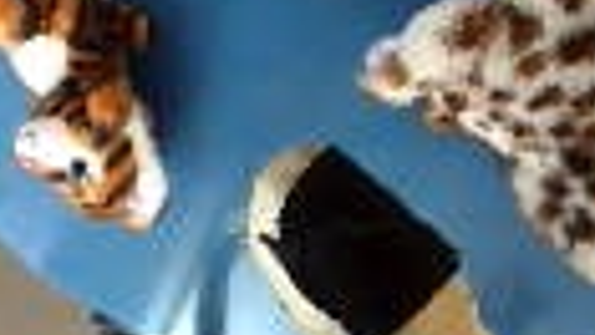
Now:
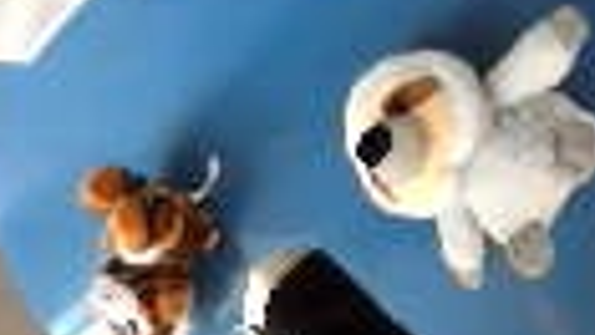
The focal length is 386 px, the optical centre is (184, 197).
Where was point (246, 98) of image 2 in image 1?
out of view
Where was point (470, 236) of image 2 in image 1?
out of view
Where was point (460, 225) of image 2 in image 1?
out of view
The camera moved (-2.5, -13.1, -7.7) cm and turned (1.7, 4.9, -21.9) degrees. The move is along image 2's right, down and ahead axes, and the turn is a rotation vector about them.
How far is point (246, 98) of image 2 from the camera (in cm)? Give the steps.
Same point in image 1: out of view, so can't triangulate
Depth ~ 28.1 cm
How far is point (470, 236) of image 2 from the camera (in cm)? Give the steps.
Same point in image 1: out of view, so can't triangulate
Depth ~ 19.0 cm
